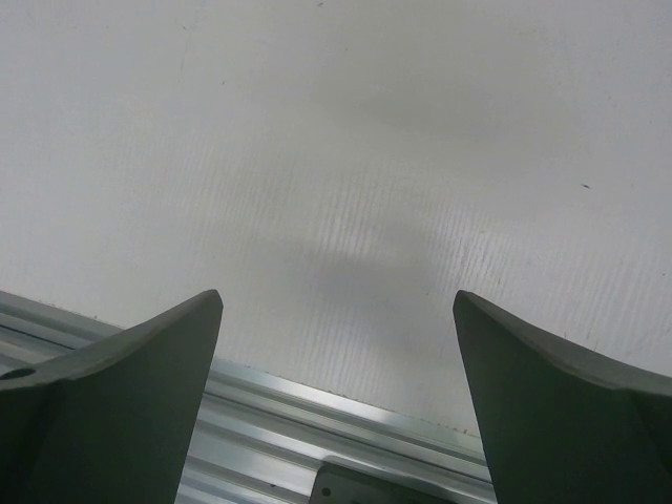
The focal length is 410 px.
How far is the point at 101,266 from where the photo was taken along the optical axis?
0.307 m

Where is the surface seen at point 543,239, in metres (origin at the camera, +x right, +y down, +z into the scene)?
(0.134, -0.011, 0.266)

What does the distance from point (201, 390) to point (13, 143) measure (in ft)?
0.984

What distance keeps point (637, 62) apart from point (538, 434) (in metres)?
0.271

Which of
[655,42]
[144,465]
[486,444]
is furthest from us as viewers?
[655,42]

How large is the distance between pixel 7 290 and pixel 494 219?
368 millimetres

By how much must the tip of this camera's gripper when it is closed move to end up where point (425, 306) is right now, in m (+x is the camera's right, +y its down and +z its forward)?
(0.061, 0.015, 0.128)

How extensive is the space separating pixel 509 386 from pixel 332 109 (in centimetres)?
22.6

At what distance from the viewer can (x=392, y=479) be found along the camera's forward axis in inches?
11.37

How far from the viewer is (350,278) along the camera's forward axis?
0.929ft

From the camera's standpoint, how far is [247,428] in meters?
0.300

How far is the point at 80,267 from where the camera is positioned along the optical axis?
309 millimetres

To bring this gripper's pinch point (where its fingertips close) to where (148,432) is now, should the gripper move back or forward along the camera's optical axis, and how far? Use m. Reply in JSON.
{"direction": "back", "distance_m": 0.053}

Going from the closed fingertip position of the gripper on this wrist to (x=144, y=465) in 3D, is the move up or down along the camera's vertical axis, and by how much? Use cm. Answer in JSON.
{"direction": "down", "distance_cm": 3.1}

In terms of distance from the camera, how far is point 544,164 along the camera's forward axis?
263mm

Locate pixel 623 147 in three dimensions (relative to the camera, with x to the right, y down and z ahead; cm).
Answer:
(18.1, -6.9, 25.6)

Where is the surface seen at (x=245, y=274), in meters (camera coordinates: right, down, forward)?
(-0.066, 0.012, 0.293)

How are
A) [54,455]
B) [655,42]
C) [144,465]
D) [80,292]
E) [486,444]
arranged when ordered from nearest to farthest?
[54,455], [144,465], [486,444], [655,42], [80,292]

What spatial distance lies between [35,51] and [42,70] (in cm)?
1.5

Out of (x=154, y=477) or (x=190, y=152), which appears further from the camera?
(x=190, y=152)

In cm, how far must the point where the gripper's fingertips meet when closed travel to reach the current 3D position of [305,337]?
14.7

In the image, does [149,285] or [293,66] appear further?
[149,285]

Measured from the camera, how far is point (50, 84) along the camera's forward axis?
0.995 ft

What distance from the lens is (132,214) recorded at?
301 millimetres

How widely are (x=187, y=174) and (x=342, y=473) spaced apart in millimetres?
240

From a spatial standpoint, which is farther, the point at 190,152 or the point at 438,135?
the point at 190,152

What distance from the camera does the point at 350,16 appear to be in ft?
0.899
